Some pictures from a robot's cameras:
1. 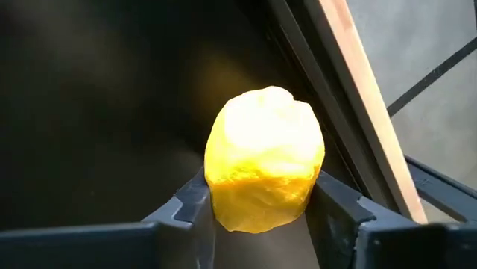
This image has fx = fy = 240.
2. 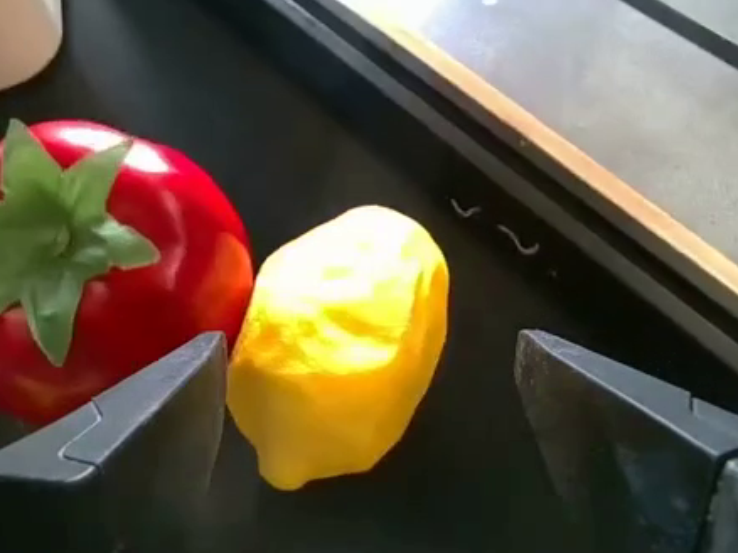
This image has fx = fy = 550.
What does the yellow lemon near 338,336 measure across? Approximately 4.5 cm.
